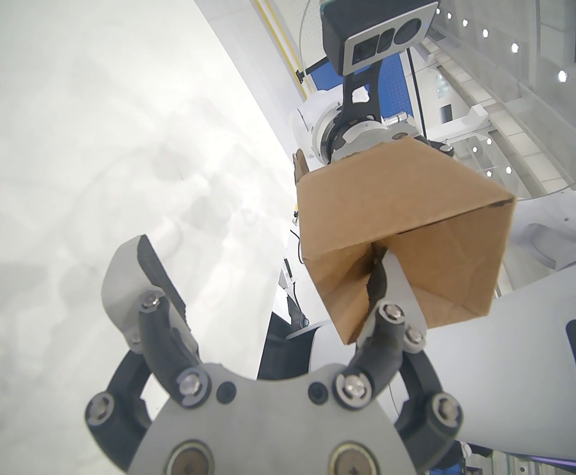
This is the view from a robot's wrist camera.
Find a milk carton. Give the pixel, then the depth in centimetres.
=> not found
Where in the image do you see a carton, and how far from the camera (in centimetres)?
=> (396, 217), 8.6 cm
